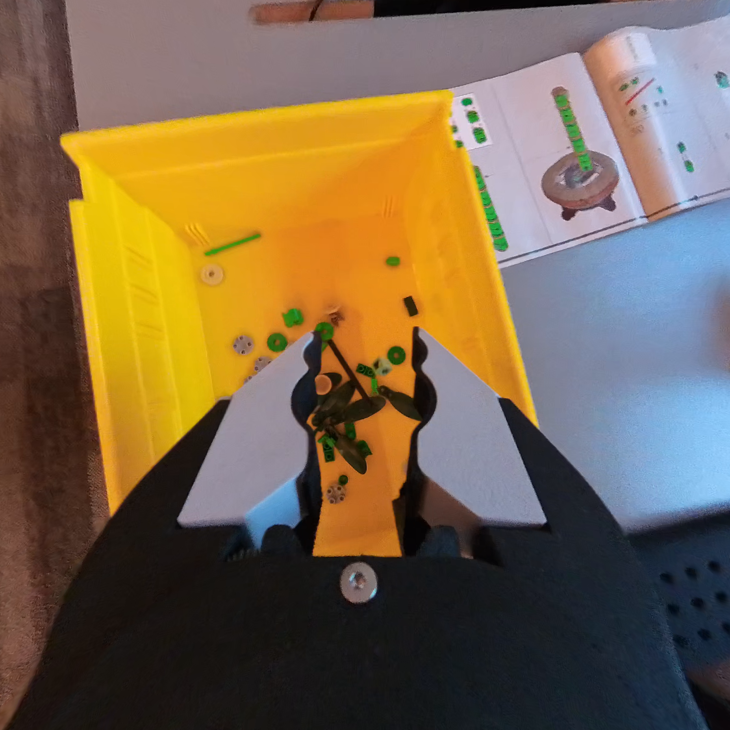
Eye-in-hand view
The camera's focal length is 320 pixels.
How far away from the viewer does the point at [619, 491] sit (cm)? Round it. The camera is 27 centimeters from the point at [619, 491].
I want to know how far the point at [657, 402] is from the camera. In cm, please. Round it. The depth is 28 centimeters.
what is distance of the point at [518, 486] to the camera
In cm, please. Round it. It's roughly 7 centimeters from the lens.
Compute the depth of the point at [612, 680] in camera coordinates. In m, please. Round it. About 0.04 meters from the camera.
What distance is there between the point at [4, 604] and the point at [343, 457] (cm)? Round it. Somewhere around 129 centimeters.
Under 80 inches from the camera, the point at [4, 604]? Yes
